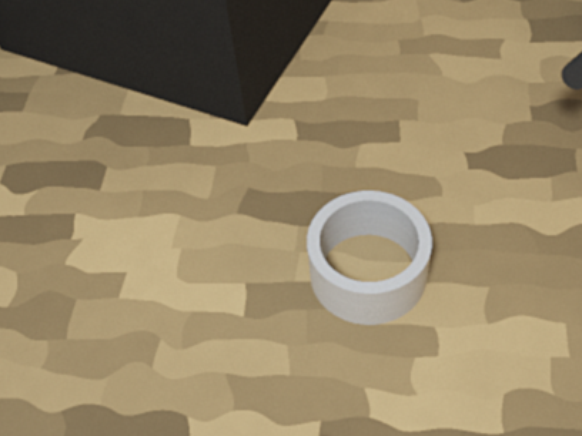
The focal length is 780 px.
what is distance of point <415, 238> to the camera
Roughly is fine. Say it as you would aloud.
Sixty-one centimetres.
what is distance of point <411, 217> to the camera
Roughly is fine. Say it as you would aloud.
Sixty-one centimetres.
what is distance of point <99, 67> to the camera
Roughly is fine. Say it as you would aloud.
Seventy-seven centimetres.
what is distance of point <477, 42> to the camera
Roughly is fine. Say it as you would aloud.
Seventy-eight centimetres.
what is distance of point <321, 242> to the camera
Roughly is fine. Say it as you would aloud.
Sixty-two centimetres.
